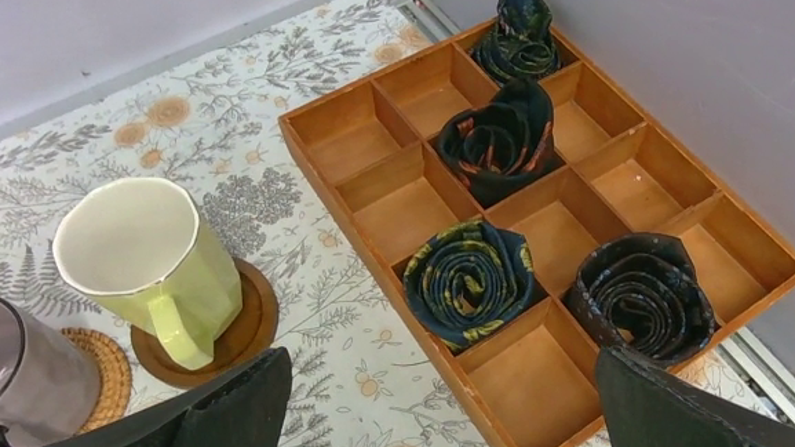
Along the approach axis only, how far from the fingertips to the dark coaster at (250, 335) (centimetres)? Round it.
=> 15cm along the approach axis.
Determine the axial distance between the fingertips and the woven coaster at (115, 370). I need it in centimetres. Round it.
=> Approx. 13cm.
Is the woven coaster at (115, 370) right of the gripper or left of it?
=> My answer: left.
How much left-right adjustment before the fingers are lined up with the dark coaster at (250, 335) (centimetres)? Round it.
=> Maybe 15cm to the left.
